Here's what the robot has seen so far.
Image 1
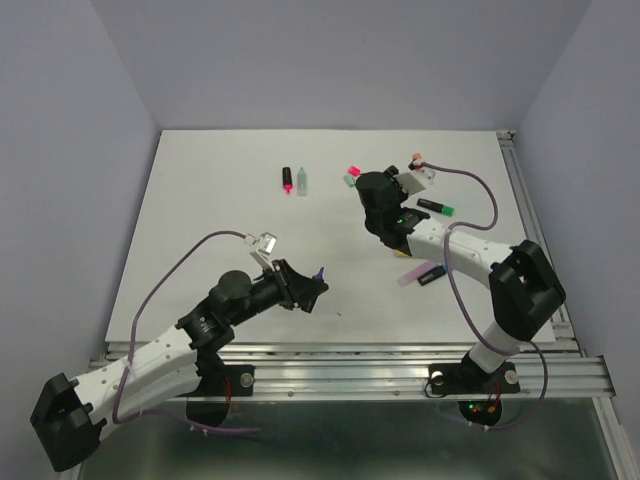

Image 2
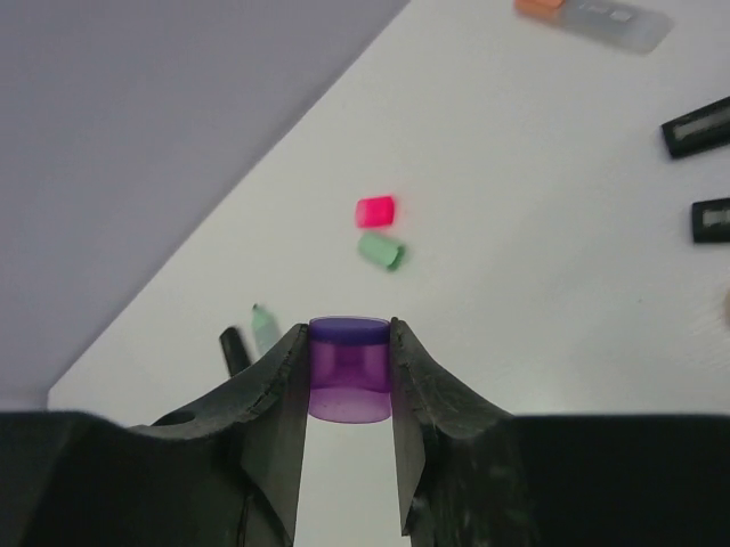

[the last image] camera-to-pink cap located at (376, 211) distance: 38 cm
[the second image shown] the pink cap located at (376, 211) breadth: 3 cm
